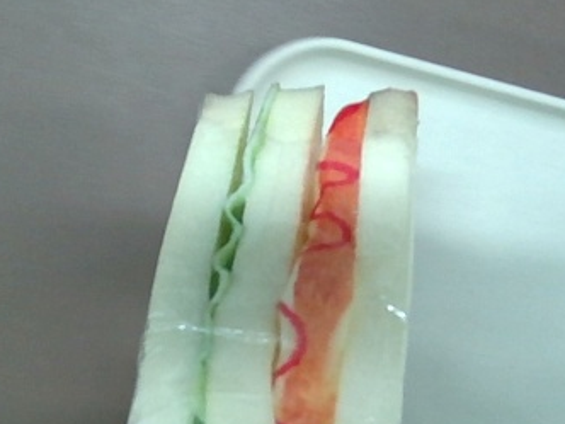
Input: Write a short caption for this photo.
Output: A close-up of a layered sandwich with colourful fillings.
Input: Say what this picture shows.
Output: A layered sandwich with white bread and green and red fillings stands in front of a pale tray-like object with a rounded corner.
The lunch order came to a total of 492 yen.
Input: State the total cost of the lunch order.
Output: The lunch order cost 492 yen.
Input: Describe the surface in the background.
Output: The background is a plain grey-brown surface.
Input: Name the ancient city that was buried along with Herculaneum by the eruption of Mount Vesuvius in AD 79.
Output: The city was Pompeii.
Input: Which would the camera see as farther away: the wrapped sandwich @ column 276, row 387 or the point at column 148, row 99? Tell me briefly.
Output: Looks like the point at column 148, row 99.
